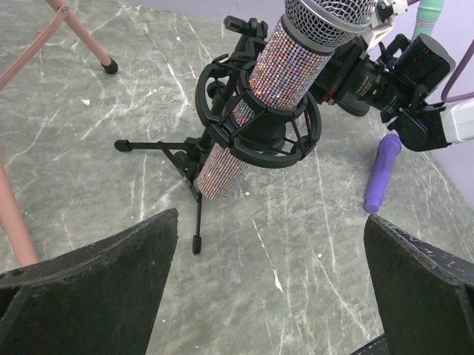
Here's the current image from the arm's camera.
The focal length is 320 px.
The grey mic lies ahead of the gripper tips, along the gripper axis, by 9 cm.
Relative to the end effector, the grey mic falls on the right.
